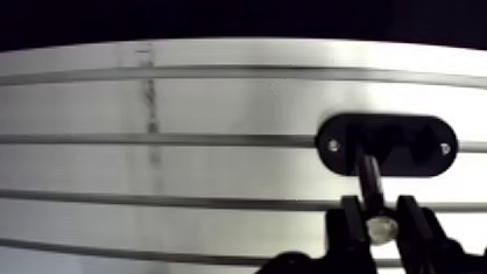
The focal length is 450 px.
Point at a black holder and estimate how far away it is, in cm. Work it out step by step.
Position in the image: (425, 145)
Opposite edges: (315, 143), (458, 146)
Size in the image = √((458 - 315)² + (146 - 143)²) = 143 px
True size ≈ 10.5 cm
Depth = focal length × true size / size in the image = 450 × 10.5 / 143 = 33.0 cm
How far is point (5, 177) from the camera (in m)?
0.33
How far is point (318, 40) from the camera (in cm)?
30.3
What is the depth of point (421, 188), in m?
0.34
